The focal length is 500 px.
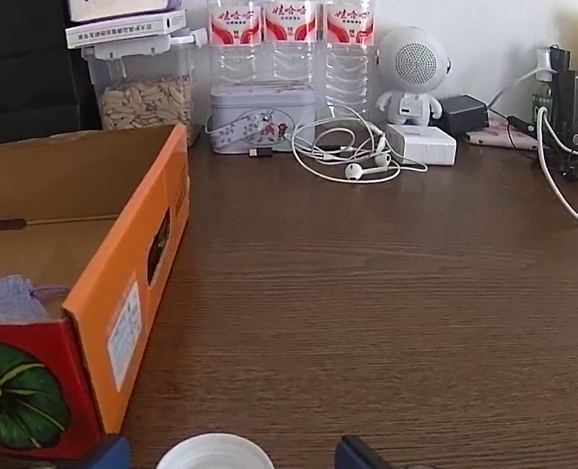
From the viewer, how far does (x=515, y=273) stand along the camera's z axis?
1.002ft

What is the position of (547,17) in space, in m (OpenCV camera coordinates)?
(0.340, -0.298, 0.558)

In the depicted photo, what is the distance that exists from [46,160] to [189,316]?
17.8 cm

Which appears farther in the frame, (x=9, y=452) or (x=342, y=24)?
(x=342, y=24)

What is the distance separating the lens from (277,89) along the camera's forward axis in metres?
0.496

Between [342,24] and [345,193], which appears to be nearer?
[345,193]

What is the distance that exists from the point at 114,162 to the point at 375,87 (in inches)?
13.57

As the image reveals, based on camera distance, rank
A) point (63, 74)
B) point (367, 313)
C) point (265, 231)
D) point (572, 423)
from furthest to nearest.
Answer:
1. point (63, 74)
2. point (265, 231)
3. point (367, 313)
4. point (572, 423)

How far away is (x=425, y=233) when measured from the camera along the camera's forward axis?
349 mm

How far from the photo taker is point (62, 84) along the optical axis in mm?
479

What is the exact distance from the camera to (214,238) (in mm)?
338

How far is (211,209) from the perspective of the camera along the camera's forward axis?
1.247ft

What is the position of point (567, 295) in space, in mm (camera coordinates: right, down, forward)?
(179, 31, 286)

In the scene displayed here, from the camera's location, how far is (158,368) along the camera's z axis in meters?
0.222

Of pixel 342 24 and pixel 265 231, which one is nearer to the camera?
pixel 265 231

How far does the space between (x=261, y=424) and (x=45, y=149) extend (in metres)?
0.260

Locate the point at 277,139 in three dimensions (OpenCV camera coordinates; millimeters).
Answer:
(-10, -96, 499)

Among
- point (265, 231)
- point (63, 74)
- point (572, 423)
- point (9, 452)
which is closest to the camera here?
point (9, 452)

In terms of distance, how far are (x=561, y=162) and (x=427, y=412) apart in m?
0.442

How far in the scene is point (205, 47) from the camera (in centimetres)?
52.4

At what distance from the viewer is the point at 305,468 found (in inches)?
6.81

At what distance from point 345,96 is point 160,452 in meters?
0.473

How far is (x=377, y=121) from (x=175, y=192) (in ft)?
1.183
